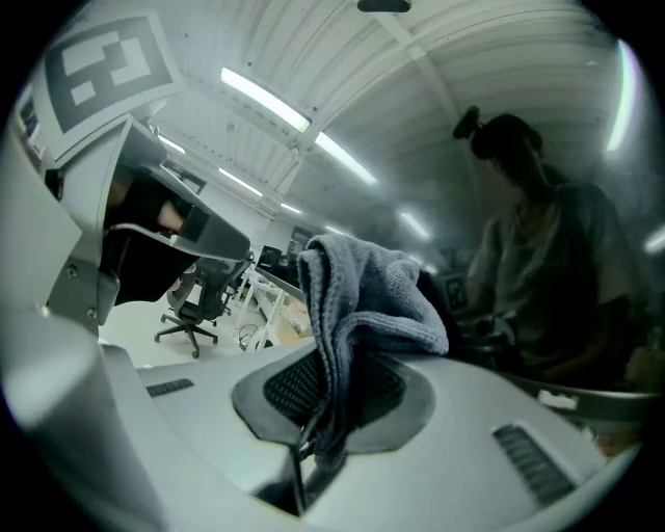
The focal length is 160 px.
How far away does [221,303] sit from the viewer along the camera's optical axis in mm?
1253

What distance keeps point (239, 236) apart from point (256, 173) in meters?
4.135

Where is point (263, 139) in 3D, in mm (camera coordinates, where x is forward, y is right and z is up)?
(2161, -1274, 2097)

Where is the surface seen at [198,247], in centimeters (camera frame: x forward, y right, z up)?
(8.9, -9.8, 0.9)

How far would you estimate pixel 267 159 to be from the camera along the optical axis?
2636 millimetres

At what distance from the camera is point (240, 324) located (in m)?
2.170

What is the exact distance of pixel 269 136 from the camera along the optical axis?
1.992 metres

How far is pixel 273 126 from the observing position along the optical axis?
5.858ft

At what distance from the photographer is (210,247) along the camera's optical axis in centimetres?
10.0

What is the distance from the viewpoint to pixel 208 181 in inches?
138.71

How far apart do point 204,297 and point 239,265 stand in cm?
42.6

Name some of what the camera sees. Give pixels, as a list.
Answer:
- grey cloth (360, 295)

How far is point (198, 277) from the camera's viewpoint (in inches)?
41.76
